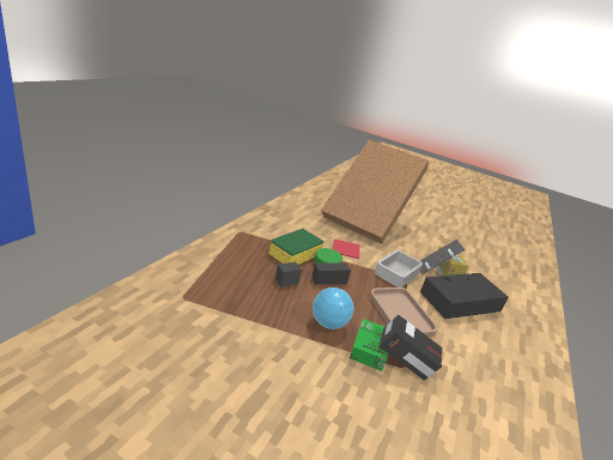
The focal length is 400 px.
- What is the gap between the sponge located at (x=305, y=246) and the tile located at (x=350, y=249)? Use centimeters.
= 3.1
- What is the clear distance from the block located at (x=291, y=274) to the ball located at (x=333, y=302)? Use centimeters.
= 7.8
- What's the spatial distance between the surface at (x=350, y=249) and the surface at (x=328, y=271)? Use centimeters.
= 15.8
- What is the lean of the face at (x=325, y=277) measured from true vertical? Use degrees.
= 1
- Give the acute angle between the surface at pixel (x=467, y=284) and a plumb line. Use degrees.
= 90
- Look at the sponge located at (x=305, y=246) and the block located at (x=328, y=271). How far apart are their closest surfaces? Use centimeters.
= 4.2
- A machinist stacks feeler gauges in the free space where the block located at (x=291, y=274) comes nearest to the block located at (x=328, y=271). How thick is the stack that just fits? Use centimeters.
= 3.2
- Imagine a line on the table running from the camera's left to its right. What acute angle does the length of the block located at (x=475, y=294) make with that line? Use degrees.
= 21
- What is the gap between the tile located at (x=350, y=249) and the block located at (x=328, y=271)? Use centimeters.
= 8.2
